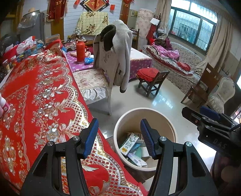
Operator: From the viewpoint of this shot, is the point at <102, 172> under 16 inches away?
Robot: Yes.
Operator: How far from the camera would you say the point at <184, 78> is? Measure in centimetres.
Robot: 160.7 centimetres.
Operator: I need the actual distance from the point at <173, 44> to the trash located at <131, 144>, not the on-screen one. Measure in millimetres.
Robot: 2946 millimetres.
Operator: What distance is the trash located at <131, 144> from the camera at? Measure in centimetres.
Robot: 41.3 centimetres.
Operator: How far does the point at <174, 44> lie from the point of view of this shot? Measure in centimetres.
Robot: 205.7 centimetres.
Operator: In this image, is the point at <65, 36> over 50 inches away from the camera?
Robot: Yes.
